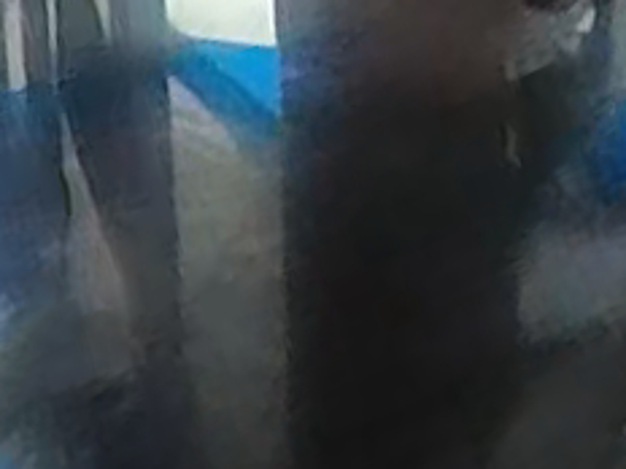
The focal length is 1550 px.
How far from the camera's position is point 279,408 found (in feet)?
6.362

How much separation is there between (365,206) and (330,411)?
0.265 m

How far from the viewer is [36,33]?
23.64 inches

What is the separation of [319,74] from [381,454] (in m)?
0.472

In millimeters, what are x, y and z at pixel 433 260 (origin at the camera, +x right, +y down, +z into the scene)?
(142, 30, 1822)

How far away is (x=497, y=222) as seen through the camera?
69.27 inches

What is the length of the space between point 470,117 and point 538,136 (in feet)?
0.266

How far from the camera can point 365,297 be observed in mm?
1871

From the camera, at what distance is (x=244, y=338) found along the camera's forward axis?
1940 mm

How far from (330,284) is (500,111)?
1.062ft

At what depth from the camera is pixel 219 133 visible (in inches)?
73.96

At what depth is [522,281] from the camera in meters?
1.782

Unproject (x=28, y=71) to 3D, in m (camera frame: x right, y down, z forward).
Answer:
(-0.108, -0.062, 0.601)

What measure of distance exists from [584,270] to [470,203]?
0.153 m

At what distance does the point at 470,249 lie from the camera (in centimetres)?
179.9

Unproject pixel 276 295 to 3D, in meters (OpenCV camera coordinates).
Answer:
(-0.044, 0.075, 1.914)

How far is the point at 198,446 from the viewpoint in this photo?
198.2 centimetres

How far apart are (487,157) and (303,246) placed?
271 millimetres
